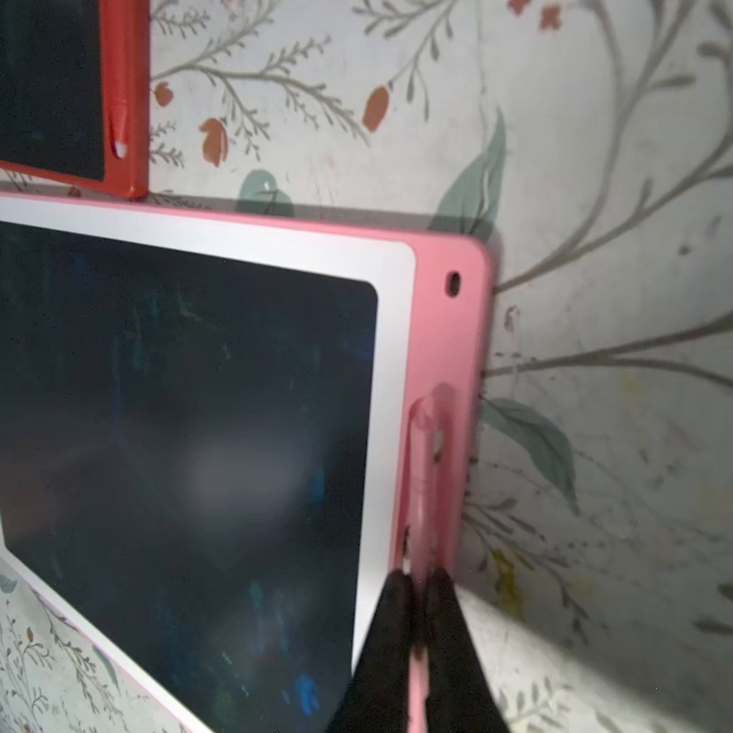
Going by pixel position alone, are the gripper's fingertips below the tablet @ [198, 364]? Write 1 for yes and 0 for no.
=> 1.
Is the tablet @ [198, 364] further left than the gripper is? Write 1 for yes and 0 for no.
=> 1
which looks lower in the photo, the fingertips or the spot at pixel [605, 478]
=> In the photo, the fingertips appear lower than the spot at pixel [605, 478].
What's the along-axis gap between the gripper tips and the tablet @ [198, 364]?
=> 4.7 centimeters ahead.
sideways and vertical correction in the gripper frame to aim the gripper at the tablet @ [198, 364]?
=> It's 6.8 centimeters to the left and 3.1 centimeters up in the gripper's frame.
